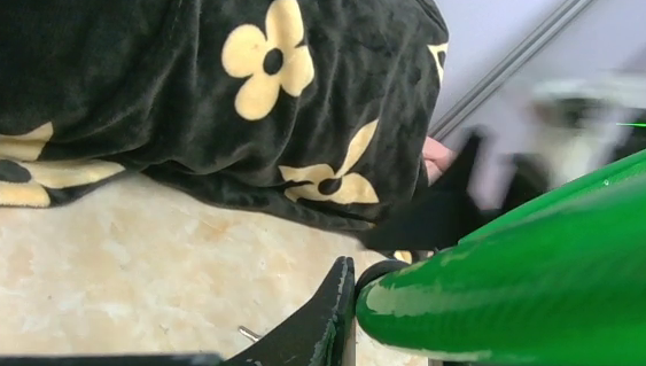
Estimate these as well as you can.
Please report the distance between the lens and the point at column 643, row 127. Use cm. 29.1
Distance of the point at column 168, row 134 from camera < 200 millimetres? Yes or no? no
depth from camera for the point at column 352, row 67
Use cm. 54.1
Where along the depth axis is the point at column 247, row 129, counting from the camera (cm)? 48.2
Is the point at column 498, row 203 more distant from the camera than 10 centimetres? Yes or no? yes
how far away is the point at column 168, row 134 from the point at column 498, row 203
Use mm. 281
